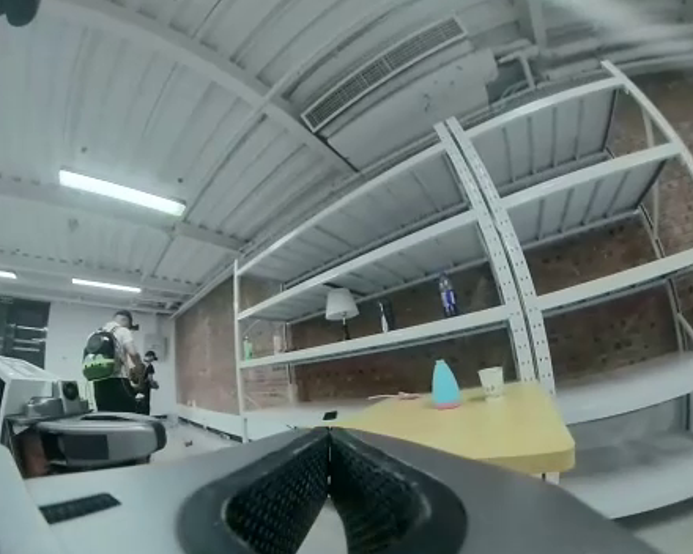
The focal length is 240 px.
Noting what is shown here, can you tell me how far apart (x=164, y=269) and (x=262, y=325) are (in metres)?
2.527

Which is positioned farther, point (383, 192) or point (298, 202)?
point (298, 202)

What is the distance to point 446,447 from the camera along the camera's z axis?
0.346m

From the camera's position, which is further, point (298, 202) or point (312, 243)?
point (298, 202)

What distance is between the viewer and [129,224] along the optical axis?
2.240 metres

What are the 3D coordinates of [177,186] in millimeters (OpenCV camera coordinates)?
(-1769, -1018, 2161)

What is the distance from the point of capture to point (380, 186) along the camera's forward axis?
4.304 feet

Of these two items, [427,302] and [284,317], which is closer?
[427,302]

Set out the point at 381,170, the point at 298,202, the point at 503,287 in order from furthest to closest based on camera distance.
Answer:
the point at 298,202, the point at 381,170, the point at 503,287

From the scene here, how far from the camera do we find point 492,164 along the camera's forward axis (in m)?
1.242

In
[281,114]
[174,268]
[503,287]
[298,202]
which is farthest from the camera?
[174,268]

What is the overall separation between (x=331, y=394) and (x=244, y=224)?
2.437 meters

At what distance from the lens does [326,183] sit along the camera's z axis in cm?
264.8

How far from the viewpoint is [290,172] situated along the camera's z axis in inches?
94.65

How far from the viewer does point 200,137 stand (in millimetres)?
1762

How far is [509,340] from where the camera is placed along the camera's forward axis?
1.264m

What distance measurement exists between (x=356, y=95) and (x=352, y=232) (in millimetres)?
976

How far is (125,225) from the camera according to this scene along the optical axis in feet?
7.872

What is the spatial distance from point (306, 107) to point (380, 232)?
1193mm

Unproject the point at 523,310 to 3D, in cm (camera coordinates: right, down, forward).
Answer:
(67.1, 11.0, 78.9)

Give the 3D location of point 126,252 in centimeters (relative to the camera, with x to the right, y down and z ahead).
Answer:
(-336.7, -49.0, 287.6)

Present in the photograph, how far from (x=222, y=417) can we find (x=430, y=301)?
3.310 metres

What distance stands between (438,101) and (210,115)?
1743 mm
